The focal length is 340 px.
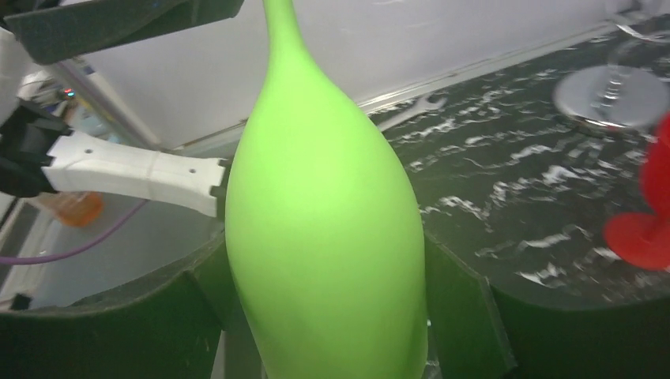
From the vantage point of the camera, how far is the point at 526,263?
1.365 ft

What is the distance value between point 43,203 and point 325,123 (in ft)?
2.417

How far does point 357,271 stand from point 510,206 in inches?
17.18

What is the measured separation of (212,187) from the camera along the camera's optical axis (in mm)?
421

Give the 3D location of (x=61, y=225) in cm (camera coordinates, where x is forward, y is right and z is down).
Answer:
(70.5, -57.1, 6.7)

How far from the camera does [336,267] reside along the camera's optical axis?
0.096 meters

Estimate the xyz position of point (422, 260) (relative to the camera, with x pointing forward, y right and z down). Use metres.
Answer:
(0.115, 0.029, 0.023)

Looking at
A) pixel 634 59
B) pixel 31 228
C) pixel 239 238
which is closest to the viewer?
pixel 239 238

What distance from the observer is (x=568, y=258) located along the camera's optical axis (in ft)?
1.333

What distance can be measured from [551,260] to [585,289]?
44mm

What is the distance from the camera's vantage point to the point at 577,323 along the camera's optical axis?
5.1 centimetres

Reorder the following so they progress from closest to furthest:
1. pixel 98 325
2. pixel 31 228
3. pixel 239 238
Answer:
pixel 98 325 → pixel 239 238 → pixel 31 228

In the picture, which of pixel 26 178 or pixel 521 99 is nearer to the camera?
pixel 26 178

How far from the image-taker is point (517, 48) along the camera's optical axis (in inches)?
28.76

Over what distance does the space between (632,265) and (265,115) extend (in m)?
0.466

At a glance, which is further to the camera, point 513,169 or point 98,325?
point 513,169

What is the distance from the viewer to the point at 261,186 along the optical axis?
0.098 meters

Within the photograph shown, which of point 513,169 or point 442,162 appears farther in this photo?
point 442,162

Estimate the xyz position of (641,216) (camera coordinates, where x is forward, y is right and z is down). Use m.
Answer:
(0.410, 0.371, 0.029)

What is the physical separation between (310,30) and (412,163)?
311 mm

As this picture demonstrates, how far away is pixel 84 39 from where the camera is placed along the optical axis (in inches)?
6.18

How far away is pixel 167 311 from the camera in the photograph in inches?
3.18

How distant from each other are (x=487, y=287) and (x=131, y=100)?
76.1 centimetres
